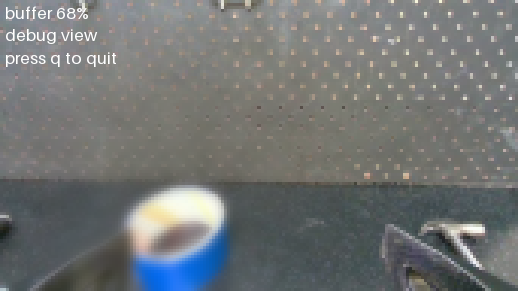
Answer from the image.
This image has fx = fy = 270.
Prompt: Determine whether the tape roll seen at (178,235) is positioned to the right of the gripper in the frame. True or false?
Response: False

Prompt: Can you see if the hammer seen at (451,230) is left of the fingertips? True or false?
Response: False

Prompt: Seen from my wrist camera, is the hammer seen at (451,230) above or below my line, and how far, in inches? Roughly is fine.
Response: 5 inches down

